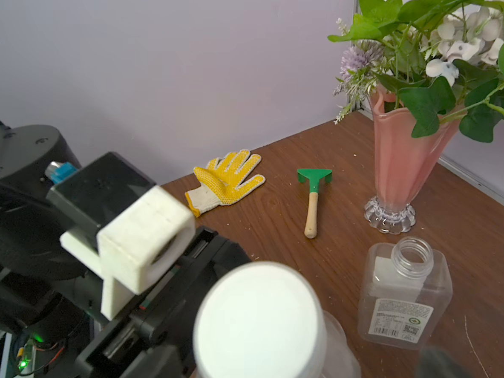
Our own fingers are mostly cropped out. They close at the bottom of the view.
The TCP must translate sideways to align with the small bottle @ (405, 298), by 0.128 meters to the right.
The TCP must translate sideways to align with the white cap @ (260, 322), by 0.007 meters to the left.
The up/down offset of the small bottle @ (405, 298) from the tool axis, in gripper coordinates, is 0.140 meters down.
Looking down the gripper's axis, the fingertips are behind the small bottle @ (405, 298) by 0.173 meters.
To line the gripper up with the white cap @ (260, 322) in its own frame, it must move 0.026 meters up.
